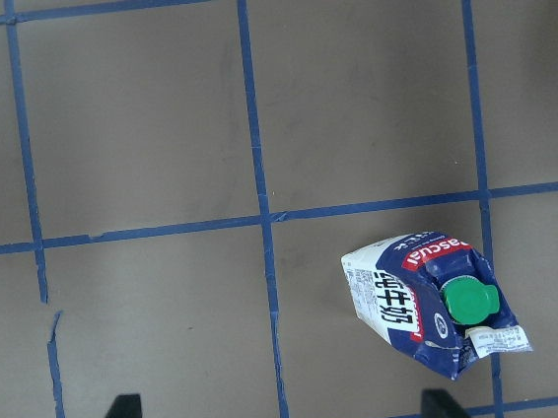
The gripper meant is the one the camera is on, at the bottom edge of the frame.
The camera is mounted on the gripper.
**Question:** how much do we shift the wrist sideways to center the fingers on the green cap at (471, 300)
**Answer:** Close to 13.7 centimeters to the right.

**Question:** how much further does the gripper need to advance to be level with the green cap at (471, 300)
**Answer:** The green cap at (471, 300): 14.5 centimeters.

